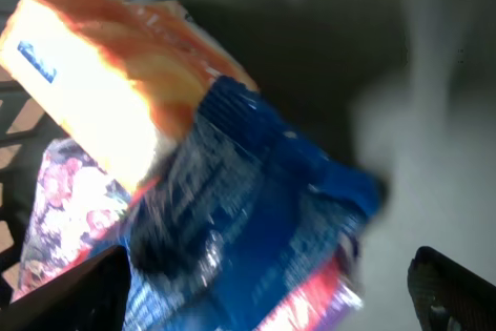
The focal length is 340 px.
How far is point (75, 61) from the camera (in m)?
0.084
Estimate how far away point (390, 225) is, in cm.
15.2
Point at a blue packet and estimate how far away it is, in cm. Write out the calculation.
Pixel: (233, 229)
Edges: (154, 186), (293, 288)
Apparent size = √((293 − 154)² + (288 − 186)²) = 172 px
True size ≈ 4.5 cm
Depth = focal length × true size / apparent size = 340 × 4.5 / 172 = 8.9 cm
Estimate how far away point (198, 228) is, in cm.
8.5
